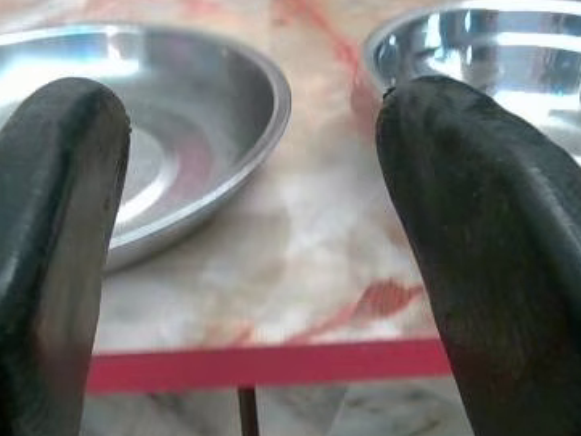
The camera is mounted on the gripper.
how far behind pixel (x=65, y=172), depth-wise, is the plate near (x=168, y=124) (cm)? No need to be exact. 23 centimetres
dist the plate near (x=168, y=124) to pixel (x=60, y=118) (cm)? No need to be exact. 22 centimetres
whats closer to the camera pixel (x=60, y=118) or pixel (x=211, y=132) pixel (x=60, y=118)
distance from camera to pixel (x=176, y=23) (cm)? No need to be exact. 43 centimetres
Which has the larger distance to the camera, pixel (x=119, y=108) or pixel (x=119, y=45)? pixel (x=119, y=45)
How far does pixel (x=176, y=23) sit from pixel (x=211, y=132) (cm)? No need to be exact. 18 centimetres
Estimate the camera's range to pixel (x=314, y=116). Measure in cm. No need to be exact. 30 centimetres
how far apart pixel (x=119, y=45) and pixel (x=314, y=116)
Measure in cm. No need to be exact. 10 centimetres
